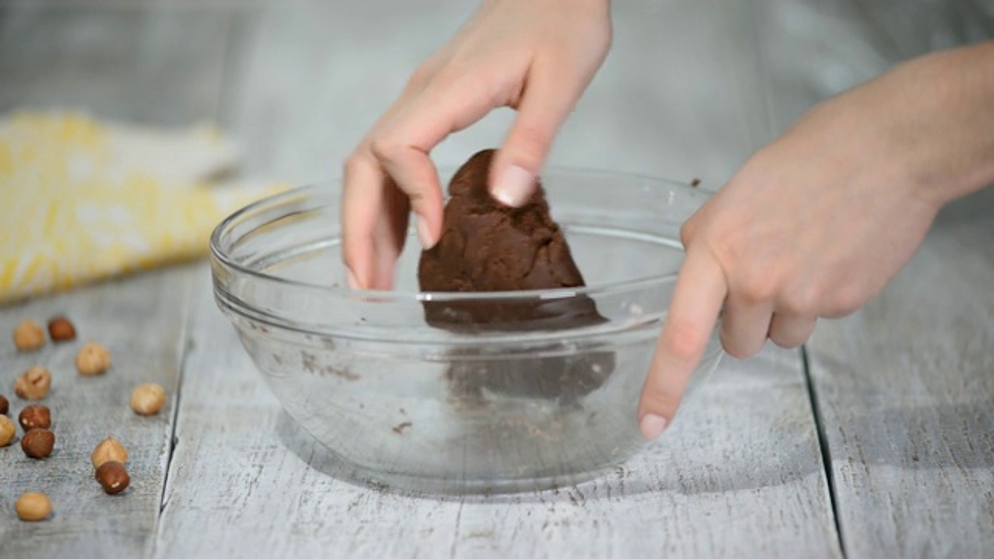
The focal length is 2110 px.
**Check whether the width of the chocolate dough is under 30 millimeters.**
no

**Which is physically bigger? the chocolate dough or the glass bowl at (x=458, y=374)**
the glass bowl

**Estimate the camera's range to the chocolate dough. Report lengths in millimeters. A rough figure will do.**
840 millimeters

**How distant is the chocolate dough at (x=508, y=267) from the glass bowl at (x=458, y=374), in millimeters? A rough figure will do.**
48 millimeters

